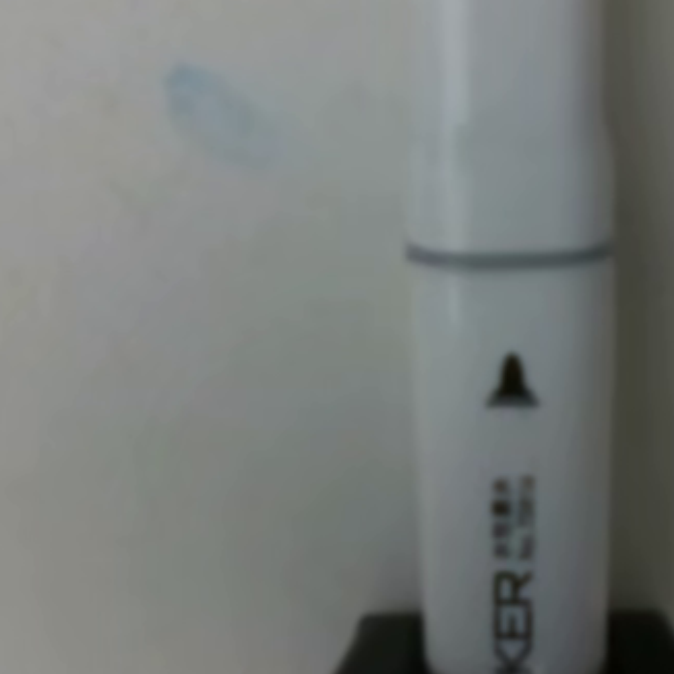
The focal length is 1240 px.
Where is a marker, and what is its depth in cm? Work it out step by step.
Pixel: (511, 158)
Endpoints: (416, 355), (613, 355)
Size in pixels = 613 - 416 = 197 px
Real size ≈ 1.6 cm
Distance = focal length × real size / size in pixels = 1240 × 1.6 / 197 = 10.1 cm
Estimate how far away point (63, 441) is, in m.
0.11
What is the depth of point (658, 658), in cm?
10.4
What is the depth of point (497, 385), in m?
0.10
